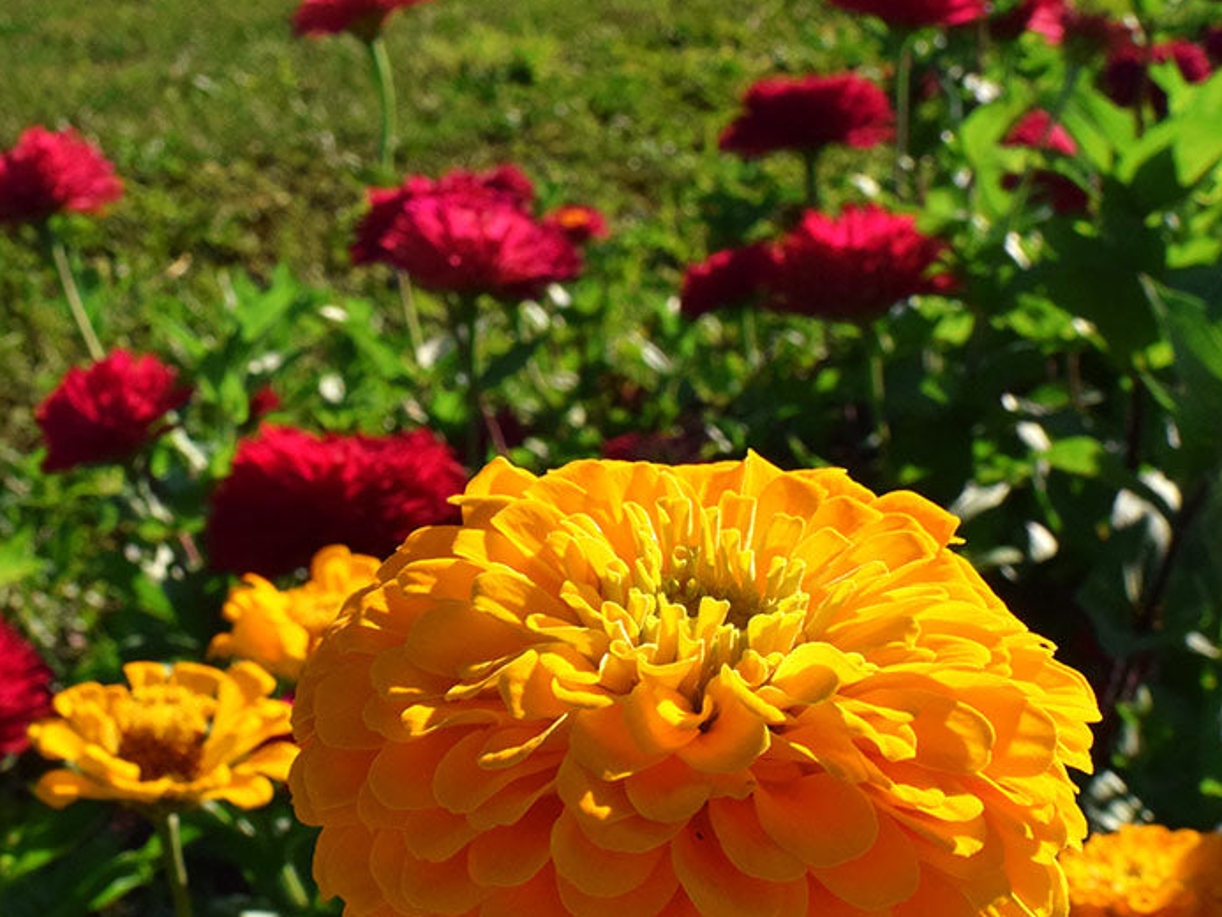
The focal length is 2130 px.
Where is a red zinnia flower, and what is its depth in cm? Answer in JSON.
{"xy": [327, 496], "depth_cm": 59.3}
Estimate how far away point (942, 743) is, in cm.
35.8
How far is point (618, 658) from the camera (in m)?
0.37
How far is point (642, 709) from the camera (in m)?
0.35
